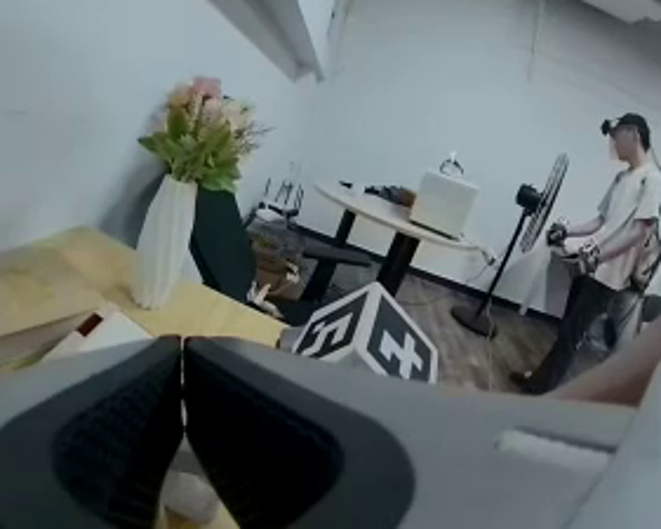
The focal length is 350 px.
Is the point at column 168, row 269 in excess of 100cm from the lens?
No

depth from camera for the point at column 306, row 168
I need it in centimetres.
Roughly 350.5cm

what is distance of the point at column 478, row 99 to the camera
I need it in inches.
Roughly 128.2in

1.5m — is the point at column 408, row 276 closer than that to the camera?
No

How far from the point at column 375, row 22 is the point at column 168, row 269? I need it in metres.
Roughly 3.488m

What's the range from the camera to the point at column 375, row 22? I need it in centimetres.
Roughly 303.2cm

